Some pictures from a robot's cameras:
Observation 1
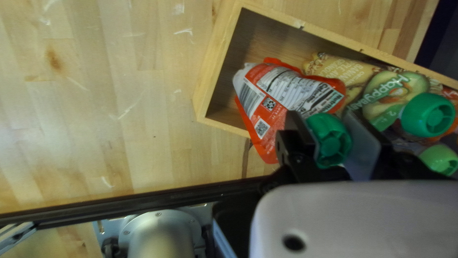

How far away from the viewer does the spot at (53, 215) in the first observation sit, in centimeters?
33.2

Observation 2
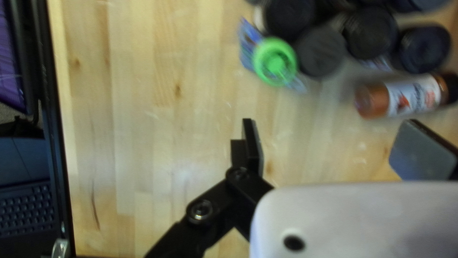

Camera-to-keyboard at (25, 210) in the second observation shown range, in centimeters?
62.6

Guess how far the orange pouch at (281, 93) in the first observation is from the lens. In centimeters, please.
19.1

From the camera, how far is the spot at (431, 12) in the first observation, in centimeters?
32.8

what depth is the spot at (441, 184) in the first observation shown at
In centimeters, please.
8.9

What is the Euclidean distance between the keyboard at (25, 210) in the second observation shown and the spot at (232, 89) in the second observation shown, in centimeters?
63.6

